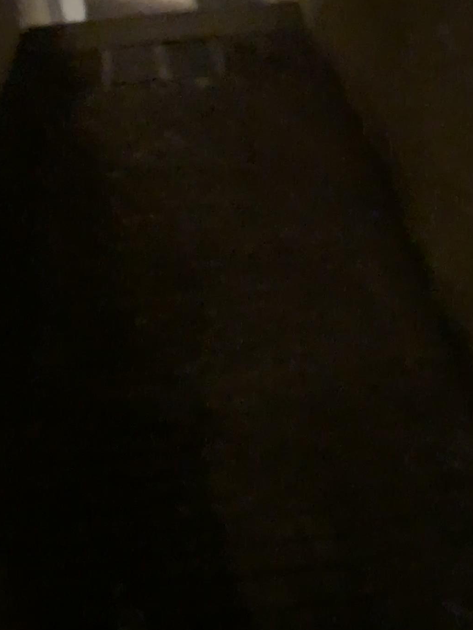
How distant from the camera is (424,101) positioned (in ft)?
5.84

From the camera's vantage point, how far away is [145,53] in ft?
10.8

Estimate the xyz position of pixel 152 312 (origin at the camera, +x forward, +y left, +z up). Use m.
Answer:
(1.95, 0.22, 0.01)

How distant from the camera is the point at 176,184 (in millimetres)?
2418

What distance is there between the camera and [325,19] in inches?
111

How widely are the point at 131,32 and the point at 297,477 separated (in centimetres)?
262

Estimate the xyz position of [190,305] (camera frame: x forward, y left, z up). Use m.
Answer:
(1.96, 0.12, 0.02)

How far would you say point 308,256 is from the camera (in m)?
2.09

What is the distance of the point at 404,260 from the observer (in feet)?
6.67

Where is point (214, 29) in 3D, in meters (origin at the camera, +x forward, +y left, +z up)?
(3.45, 0.10, 1.30)

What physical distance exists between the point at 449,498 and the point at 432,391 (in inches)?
11.6

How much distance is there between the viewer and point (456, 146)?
1.60m

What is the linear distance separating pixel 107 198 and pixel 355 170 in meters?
0.80

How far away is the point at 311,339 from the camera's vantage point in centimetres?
184

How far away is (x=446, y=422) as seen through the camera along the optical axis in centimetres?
160
